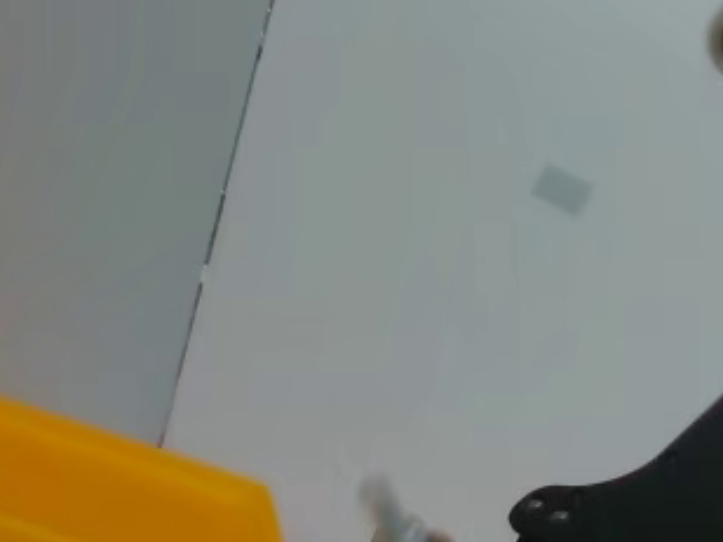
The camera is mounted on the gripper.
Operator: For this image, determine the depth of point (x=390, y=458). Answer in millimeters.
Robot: About 841 mm
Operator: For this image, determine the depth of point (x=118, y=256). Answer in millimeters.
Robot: About 761 mm
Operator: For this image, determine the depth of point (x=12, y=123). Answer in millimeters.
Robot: About 633 mm
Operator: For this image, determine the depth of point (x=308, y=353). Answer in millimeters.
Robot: About 853 mm
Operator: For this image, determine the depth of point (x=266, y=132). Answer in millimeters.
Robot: About 857 mm
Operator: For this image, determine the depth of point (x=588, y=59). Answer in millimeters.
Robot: About 810 mm
